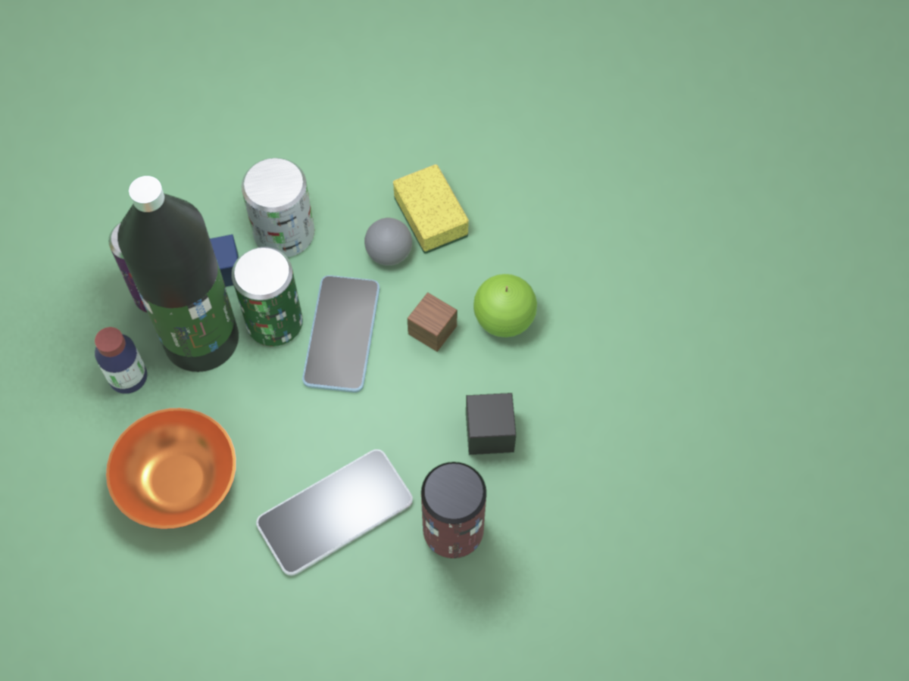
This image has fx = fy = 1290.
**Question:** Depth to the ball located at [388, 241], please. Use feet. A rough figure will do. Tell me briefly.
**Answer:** 5 ft.

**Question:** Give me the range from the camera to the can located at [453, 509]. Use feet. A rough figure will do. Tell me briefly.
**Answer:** It's about 4 ft away.

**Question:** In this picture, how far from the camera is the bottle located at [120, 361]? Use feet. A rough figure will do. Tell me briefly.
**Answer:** The camera is 5 ft from the bottle located at [120, 361].

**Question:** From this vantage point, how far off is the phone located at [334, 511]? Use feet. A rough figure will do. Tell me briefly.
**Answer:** 5 ft or so.

